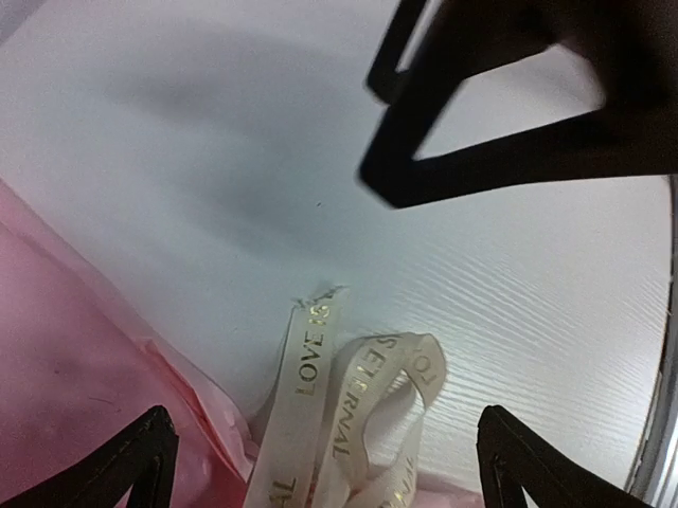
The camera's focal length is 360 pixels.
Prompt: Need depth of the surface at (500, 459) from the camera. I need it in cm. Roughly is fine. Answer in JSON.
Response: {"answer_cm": 8}

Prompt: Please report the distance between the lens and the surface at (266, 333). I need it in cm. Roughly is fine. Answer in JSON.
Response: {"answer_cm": 18}

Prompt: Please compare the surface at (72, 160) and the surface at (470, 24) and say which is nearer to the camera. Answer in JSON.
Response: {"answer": "surface at (470, 24)"}

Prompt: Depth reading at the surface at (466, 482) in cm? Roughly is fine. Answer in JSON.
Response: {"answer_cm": 17}

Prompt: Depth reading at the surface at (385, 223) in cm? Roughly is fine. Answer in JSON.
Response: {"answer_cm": 21}

